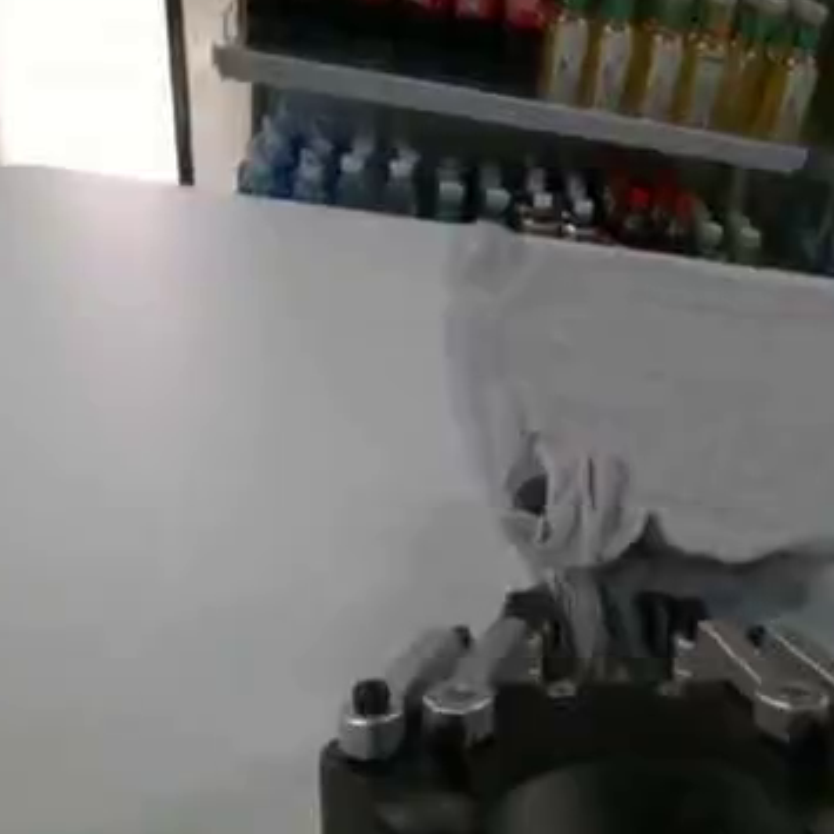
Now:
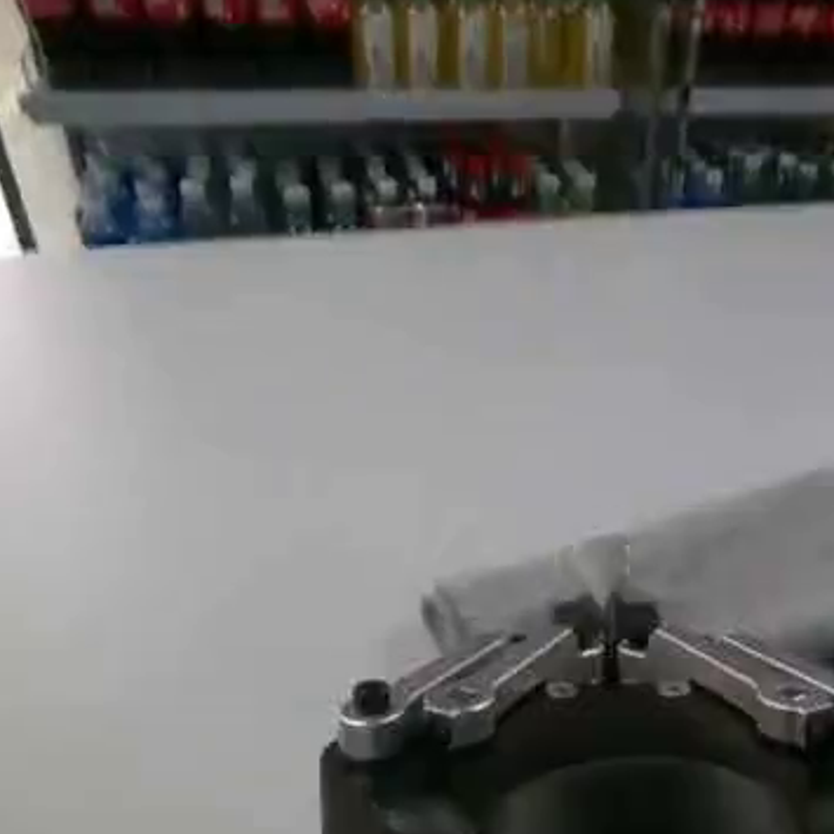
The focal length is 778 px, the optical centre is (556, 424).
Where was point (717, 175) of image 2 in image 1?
out of view
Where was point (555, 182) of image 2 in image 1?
[717, 231]
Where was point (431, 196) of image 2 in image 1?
[584, 218]
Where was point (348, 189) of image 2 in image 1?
[503, 195]
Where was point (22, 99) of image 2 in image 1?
[216, 49]
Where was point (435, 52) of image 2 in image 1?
[624, 75]
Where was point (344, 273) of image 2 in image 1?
[469, 272]
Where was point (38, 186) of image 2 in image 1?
[211, 135]
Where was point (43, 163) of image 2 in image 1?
[222, 116]
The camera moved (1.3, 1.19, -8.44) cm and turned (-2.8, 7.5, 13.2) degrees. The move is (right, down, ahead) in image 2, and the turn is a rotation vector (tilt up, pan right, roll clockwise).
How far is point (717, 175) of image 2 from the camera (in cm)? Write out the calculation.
In image 1: out of view, so can't triangulate
Depth by eye ≈ 147.8 cm
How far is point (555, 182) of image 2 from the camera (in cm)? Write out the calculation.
In image 1: (717, 231)
Lens distortion: small
With the camera's turn undone = (717, 231) rotated by (2.8, -7.5, -13.2) degrees = (563, 173)
Shift in y = 173 - 182 = -9 px, too small to triangulate
Depth by eye ≈ 137.7 cm
